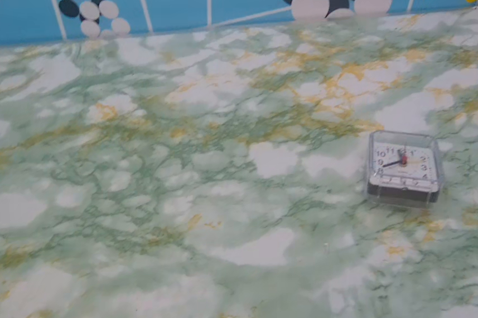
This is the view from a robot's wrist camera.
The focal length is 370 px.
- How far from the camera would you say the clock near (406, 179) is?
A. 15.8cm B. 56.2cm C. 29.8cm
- C.
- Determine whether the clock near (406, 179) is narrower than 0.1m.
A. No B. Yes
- B.
